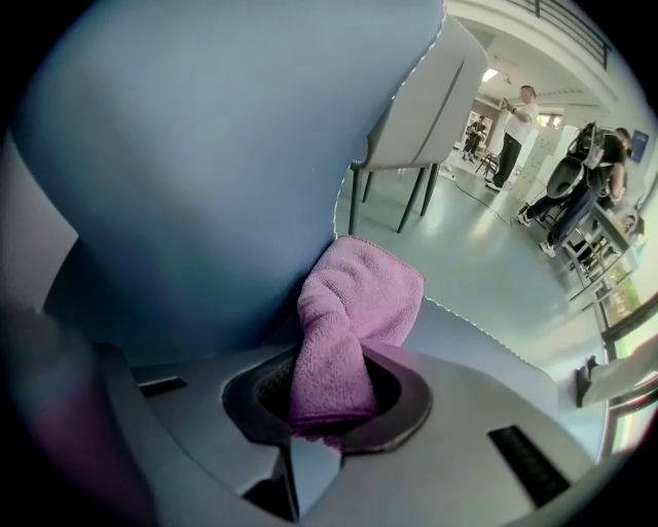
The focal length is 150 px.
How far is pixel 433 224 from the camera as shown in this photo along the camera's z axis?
88.1cm

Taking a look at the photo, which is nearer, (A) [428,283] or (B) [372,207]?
(A) [428,283]

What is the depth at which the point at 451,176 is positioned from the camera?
145.8 centimetres

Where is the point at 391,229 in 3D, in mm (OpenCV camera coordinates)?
(349, -173, 849)

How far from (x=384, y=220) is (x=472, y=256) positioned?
579mm

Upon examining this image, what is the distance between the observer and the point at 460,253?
73.4 centimetres

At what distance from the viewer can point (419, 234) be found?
2.710 feet

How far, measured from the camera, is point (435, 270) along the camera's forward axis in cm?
67.3

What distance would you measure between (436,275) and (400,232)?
0.307 m

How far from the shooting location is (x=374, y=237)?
81.0 cm

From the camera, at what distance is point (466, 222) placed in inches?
35.96

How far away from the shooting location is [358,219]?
90.3 cm

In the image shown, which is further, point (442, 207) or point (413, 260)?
point (442, 207)

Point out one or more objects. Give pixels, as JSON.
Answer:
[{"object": "seat", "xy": [205, 154]}, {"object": "cloth", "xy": [355, 310]}]

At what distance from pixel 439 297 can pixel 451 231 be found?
21.37 inches

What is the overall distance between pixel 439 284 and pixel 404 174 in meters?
1.258

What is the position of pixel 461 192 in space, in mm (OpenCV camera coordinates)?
(1317, -667, 1219)

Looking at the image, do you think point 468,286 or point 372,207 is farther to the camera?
point 372,207
